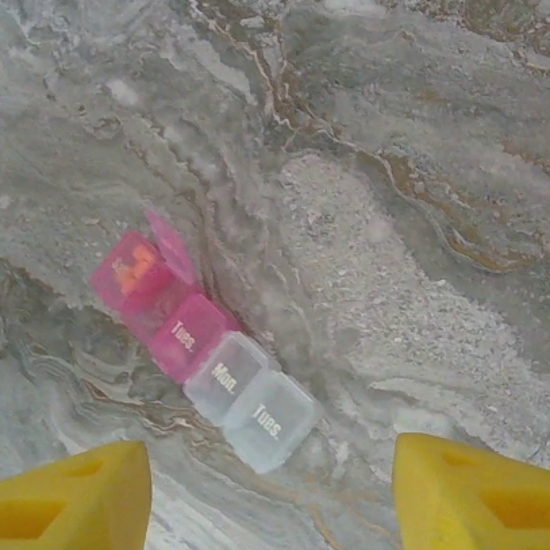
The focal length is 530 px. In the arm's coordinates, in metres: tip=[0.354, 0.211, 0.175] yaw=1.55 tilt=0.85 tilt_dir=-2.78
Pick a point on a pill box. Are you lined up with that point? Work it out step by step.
Pill box: at (207, 346)
Spot straight below the gripper: (408, 449)
Gap right in the picture: about -0.086 m
Gap up in the picture: about 0.048 m
Picture right, in the arm's axes = (cos(yaw), sin(yaw)) = (cos(1.55), sin(1.55)) = (0.021, 1.000)
Picture up, in the arm's axes = (-sin(yaw), cos(yaw)) = (-1.000, 0.021)
Move = gap right * picture right + gap up * picture up = -0.086 * (0.021, 1.000) + 0.048 * (-1.000, 0.021) = (-0.050, -0.085) m
Target = tip + move = (0.354, 0.211) + (-0.050, -0.085) = (0.304, 0.126) m
Length of the move = sqrt((-0.050)^2 + (-0.085)^2) = 0.099 m
Lined up (within 0.02 m)? 0.099 >= 0.02, so no
